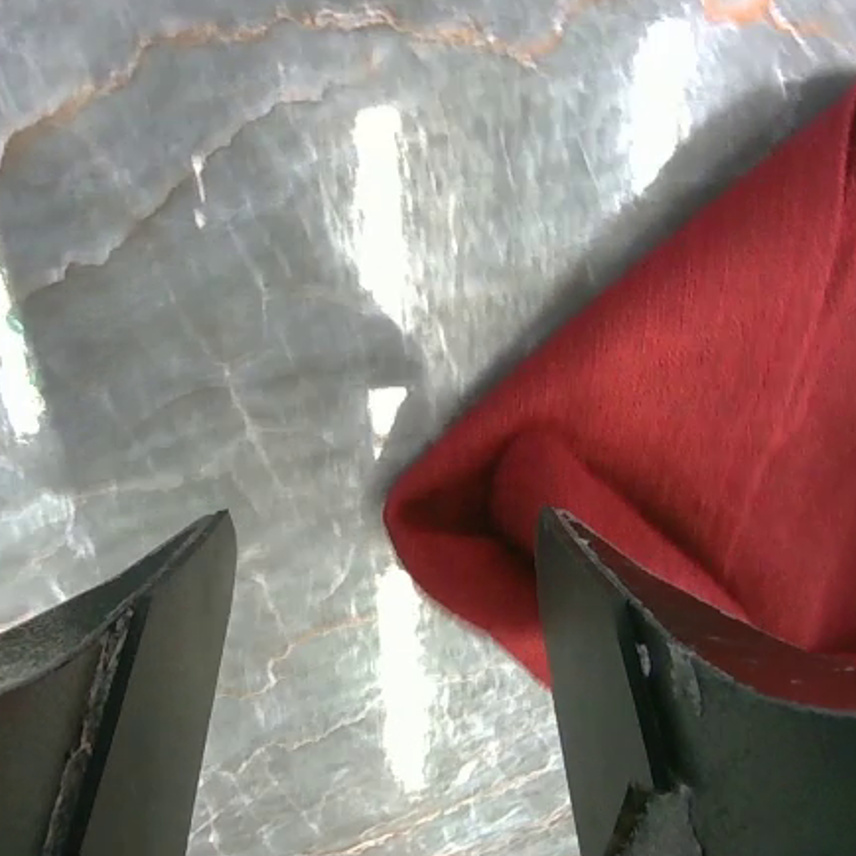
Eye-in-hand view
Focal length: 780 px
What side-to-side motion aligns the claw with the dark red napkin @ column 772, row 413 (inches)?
right by 4 in
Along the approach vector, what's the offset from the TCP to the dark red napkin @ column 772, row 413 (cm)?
approx. 5 cm
